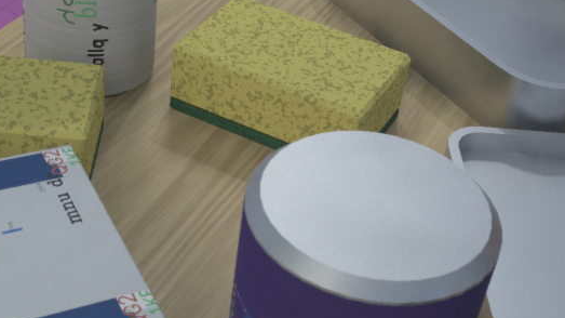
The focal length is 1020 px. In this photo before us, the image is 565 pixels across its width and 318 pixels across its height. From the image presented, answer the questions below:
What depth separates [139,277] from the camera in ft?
1.16

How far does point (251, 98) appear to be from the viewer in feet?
1.57

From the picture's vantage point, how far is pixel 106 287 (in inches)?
13.67

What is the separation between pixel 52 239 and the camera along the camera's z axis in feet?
1.19

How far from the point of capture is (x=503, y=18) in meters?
0.61

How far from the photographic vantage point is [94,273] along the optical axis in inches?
13.86

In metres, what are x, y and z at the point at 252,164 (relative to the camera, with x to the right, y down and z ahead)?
(-0.014, 0.003, 0.477)

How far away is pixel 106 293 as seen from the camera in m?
0.34

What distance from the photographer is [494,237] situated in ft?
0.94

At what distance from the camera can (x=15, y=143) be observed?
0.42 m
